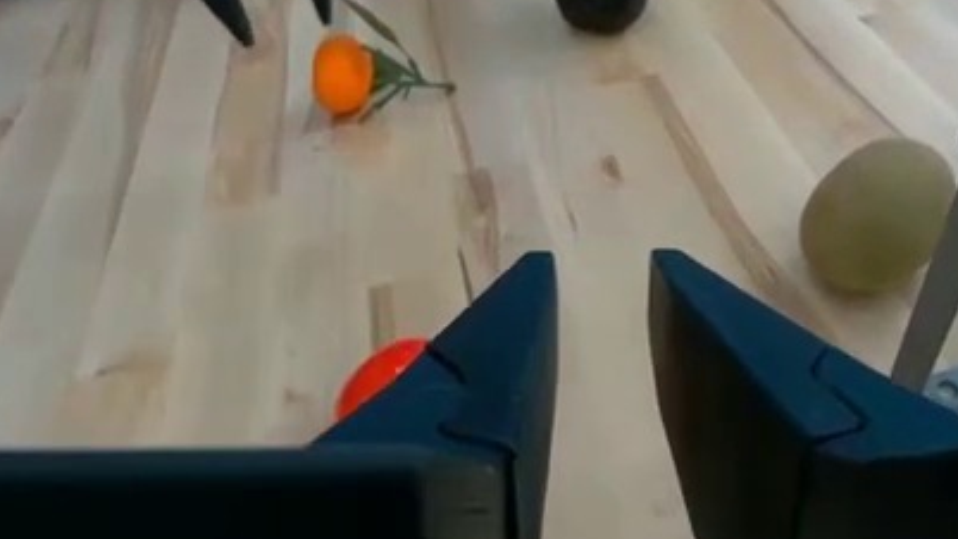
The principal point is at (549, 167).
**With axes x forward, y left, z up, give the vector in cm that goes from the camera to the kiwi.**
(30.3, -13.0, -1.7)

